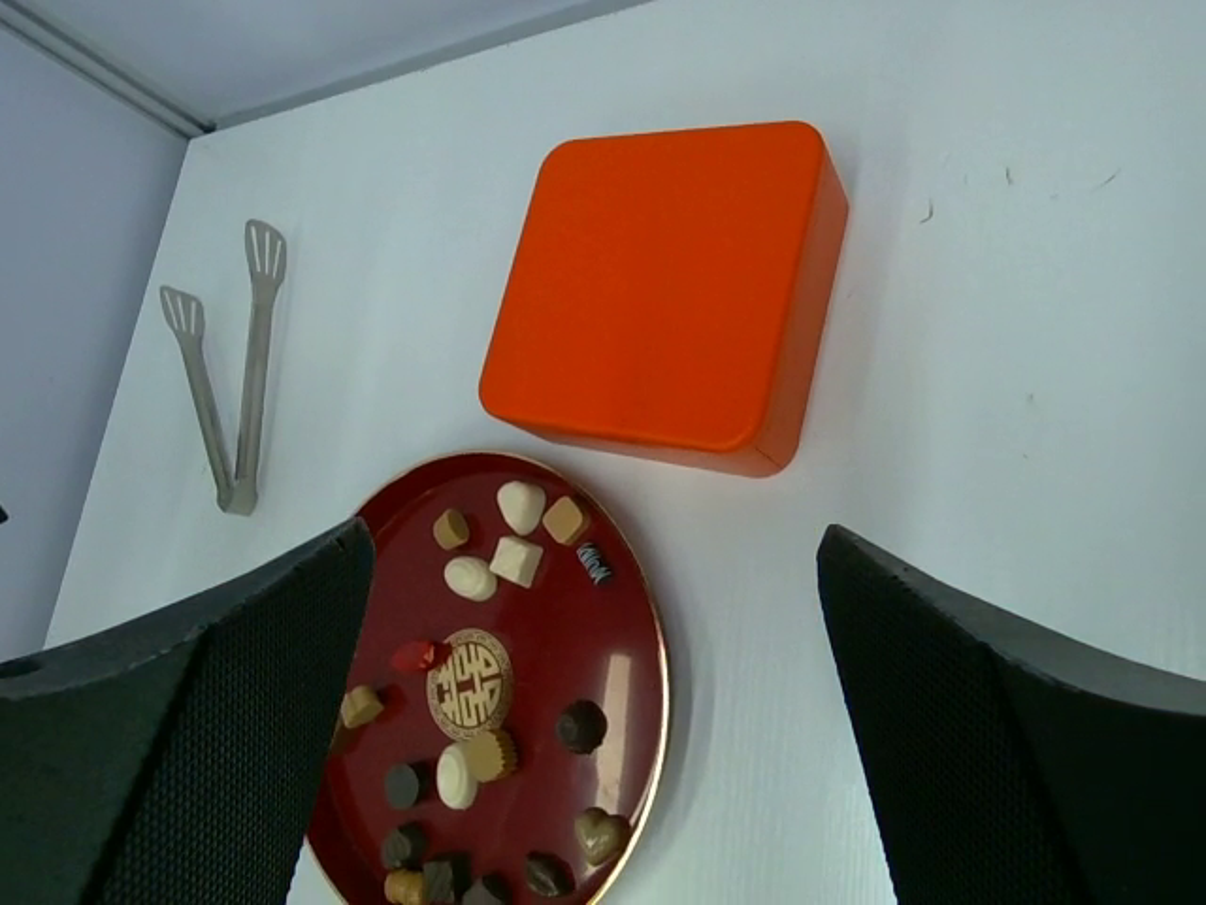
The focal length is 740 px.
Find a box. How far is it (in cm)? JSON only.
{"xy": [660, 329], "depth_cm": 39.4}
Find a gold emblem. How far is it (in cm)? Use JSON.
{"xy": [472, 689], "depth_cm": 47.2}
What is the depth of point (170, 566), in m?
0.666
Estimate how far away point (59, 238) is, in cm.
76.5
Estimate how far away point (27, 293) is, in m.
0.743
